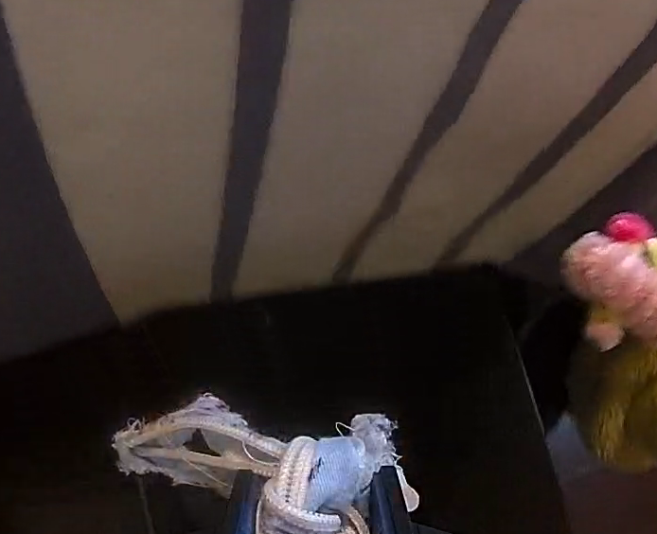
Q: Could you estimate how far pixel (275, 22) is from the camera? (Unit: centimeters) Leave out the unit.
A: 10.9
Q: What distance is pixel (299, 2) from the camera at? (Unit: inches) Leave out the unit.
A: 4.1
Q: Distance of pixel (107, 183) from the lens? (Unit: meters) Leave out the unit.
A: 0.143
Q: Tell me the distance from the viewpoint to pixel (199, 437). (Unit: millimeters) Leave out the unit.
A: 132
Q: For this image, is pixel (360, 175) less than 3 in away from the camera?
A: No.
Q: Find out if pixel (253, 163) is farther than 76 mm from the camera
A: Yes.
